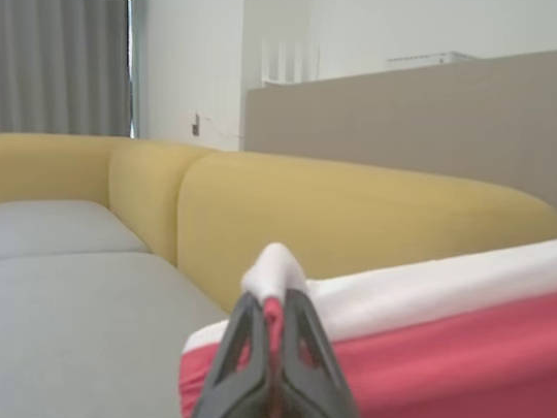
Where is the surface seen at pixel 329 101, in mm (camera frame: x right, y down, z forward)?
(140, -293, 1433)

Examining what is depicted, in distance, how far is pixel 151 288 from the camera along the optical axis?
3.914 feet

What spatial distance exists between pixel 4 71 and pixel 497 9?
121.61 inches

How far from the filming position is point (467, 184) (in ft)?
2.505

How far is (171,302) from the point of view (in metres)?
1.101

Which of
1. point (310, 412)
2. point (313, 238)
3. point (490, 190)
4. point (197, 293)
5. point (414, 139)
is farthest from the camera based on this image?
point (197, 293)

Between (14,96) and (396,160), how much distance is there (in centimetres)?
301.4

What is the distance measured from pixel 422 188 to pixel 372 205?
78mm

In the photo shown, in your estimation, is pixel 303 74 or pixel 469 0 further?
pixel 303 74

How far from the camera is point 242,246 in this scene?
45.26 inches

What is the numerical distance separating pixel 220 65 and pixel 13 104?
1.928 meters

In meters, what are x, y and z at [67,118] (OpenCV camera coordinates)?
(-1.450, -0.620, 3.514)

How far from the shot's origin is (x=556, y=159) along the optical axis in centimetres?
83.2

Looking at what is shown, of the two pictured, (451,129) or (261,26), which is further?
(261,26)

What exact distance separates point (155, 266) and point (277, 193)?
543 millimetres

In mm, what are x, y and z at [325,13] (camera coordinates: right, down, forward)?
(172, -713, 1940)

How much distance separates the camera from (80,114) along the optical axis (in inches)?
139.92

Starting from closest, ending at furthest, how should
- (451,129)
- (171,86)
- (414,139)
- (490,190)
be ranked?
(490,190) → (451,129) → (414,139) → (171,86)

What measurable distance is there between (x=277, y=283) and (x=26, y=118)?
3.741 metres

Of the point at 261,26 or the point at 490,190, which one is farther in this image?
the point at 261,26

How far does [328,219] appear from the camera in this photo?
2.836 ft

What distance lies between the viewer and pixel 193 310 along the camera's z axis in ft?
3.557

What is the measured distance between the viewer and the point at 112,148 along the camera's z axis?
9.012 ft
